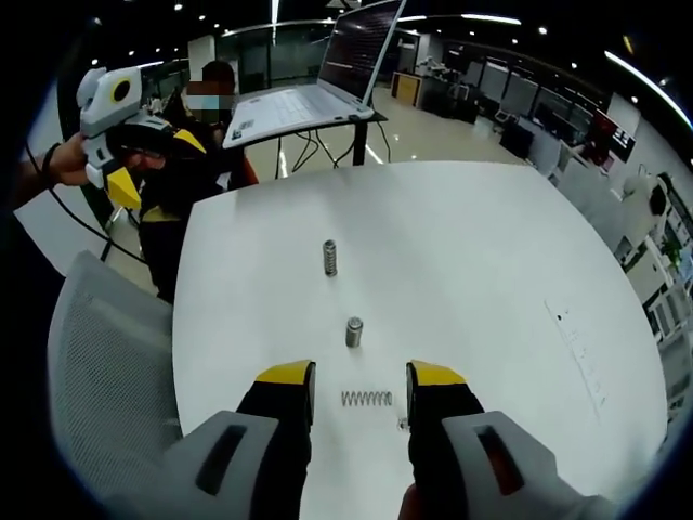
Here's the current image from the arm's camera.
Camera distance of the loose spring at <367, 400>? 8.3 in
Estimate how far from the lens the surface at <513, 236> is. 15.5 in
I want the one farther from the camera, the surface at <502, 193> or the surface at <384, 147>. the surface at <384, 147>
need distance the surface at <513, 236> to the loose spring at <367, 400> 16.4 in
What is the direct line distance between the surface at <229, 403> and the surface at <345, 443>? 5.3 in
Is the surface at <345, 443> more remote from the camera than the surface at <395, 142>? (Y/N) N
How far is the surface at <384, 147> from the surface at <502, 193>? 87.8 in
closer to camera: the surface at <229, 403> or the surface at <393, 217>? the surface at <229, 403>
